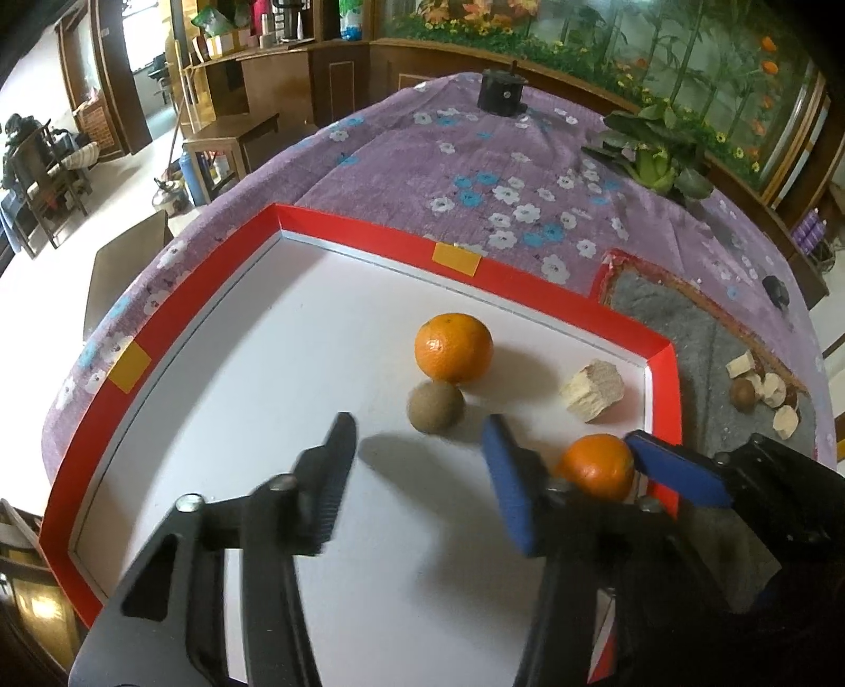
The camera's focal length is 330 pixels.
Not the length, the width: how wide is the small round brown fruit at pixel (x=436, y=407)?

~0.023 m

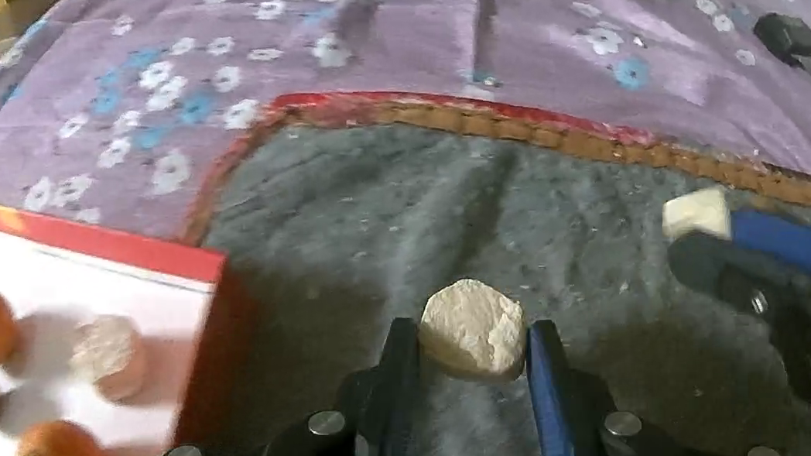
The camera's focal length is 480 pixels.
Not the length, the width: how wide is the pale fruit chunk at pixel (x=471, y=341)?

~0.027 m

